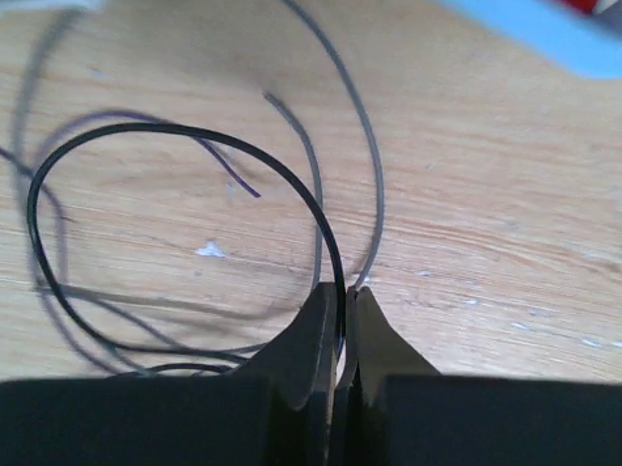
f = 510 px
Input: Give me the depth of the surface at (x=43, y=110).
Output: About 20.5 centimetres
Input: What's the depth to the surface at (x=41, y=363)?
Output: About 24.0 centimetres
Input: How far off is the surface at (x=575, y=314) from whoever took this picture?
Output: About 22.8 centimetres
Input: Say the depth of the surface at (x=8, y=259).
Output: About 22.5 centimetres
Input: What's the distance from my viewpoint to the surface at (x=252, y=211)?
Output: About 21.6 centimetres
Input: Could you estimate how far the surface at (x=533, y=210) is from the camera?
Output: About 21.4 centimetres
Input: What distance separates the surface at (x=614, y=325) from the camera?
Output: About 22.9 centimetres
